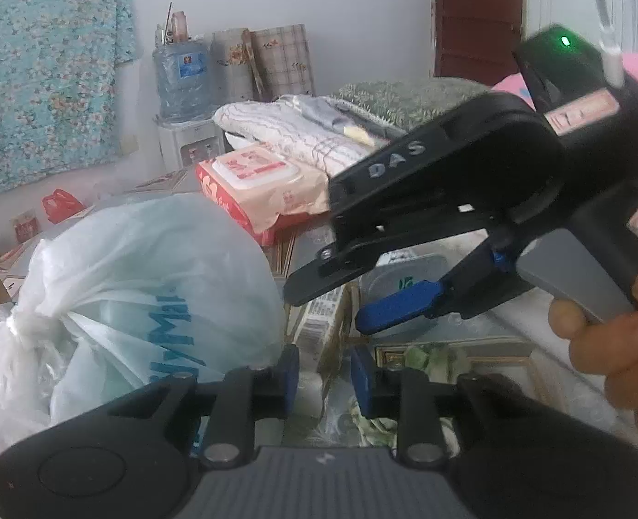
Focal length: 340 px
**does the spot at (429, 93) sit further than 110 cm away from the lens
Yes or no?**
no

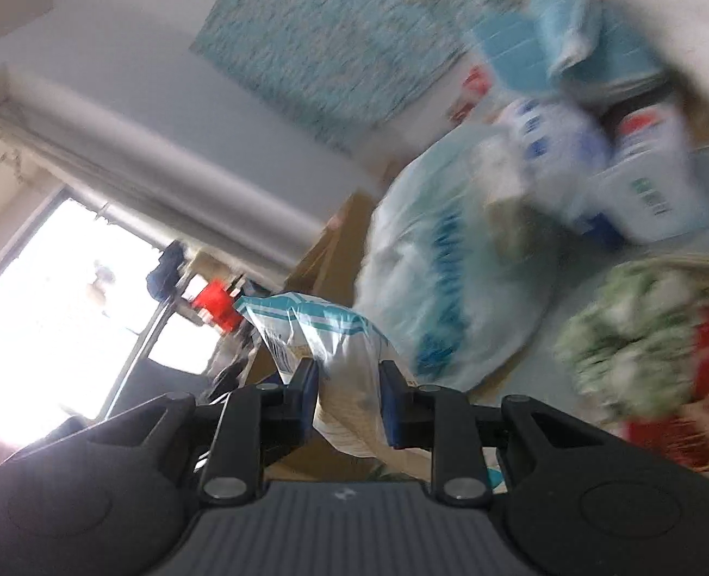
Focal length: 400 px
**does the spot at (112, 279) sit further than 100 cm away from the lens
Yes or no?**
yes

